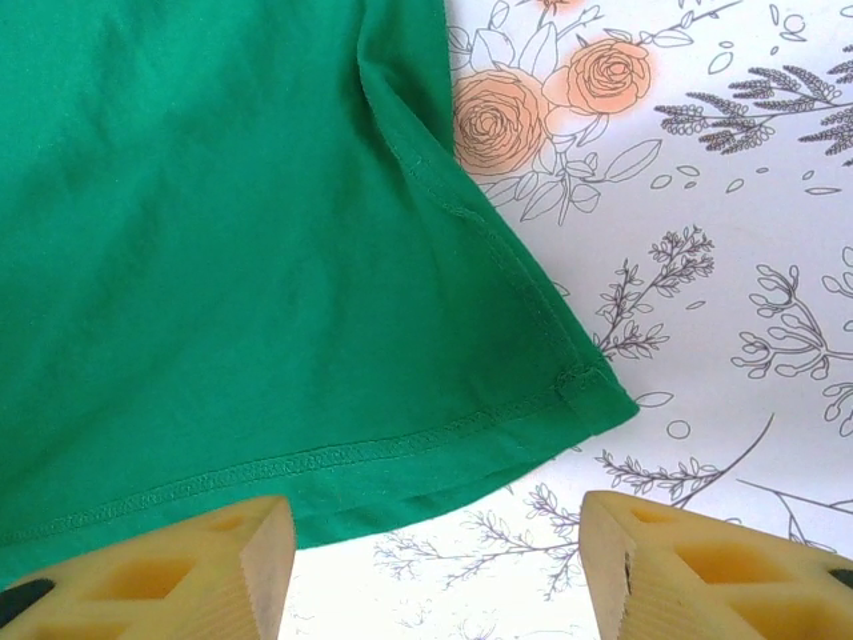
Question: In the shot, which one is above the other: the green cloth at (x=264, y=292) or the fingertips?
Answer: the green cloth at (x=264, y=292)

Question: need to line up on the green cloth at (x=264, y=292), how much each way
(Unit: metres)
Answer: left 0.059 metres, then up 0.002 metres

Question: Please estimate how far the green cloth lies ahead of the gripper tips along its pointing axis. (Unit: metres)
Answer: 0.103 metres

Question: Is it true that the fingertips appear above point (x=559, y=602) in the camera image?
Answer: yes

